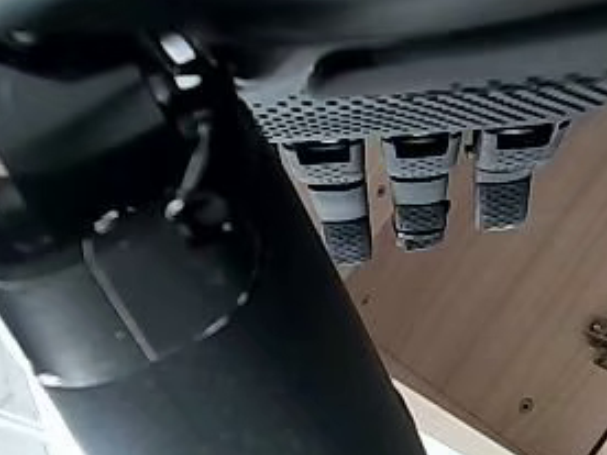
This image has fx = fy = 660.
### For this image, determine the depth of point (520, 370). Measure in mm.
Depth: 518 millimeters.

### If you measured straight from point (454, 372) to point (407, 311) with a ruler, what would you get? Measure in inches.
I get 3.1 inches.

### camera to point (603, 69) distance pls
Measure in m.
Point (603, 69) sits about 0.065 meters away.

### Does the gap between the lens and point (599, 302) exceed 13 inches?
Yes

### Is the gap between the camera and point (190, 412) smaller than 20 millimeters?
No

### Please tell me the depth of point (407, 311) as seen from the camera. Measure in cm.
60.9 centimeters or so.

